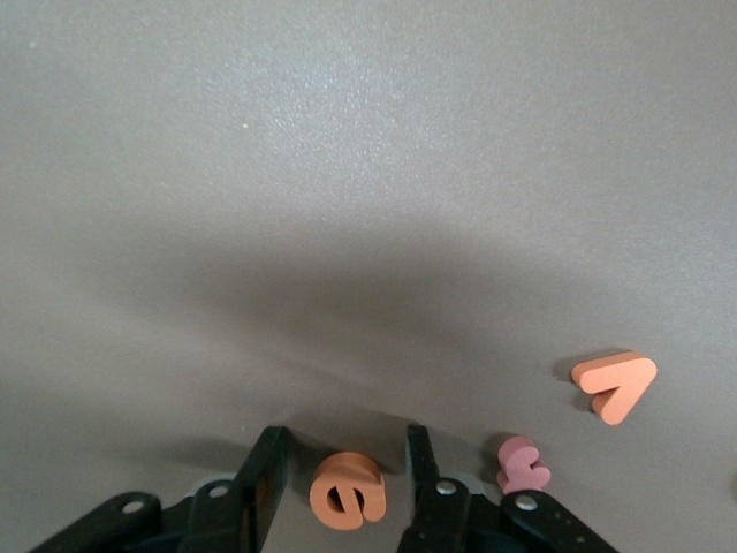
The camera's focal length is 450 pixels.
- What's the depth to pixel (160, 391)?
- Roughly 0.151 m from the viewpoint.
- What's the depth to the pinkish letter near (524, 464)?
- Roughly 0.154 m from the viewpoint.
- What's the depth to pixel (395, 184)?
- Roughly 0.141 m from the viewpoint.
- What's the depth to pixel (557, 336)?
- Roughly 0.152 m from the viewpoint.
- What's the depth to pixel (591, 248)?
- Roughly 0.146 m from the viewpoint.
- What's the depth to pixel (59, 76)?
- Roughly 0.132 m from the viewpoint.
